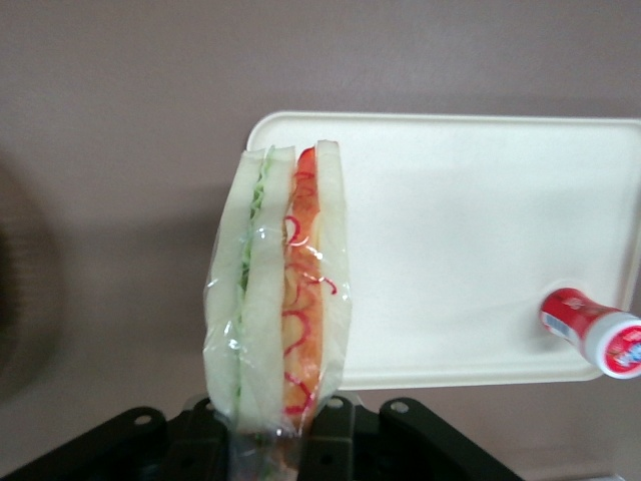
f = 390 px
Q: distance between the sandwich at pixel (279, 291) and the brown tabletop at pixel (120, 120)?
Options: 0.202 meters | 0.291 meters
0.291 meters
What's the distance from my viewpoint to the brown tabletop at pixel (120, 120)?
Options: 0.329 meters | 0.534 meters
0.329 meters
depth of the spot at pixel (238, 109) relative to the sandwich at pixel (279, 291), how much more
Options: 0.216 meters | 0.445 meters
0.216 meters
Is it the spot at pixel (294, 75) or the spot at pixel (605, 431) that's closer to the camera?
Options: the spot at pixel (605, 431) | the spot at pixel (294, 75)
the spot at pixel (294, 75)
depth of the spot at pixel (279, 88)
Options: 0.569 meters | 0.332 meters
0.332 meters
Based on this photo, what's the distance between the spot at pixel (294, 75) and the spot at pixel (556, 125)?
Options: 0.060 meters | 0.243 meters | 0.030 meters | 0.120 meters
0.243 meters
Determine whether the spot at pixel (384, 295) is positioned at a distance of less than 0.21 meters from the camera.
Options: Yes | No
No
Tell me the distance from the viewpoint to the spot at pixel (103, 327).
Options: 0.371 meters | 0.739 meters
0.371 meters
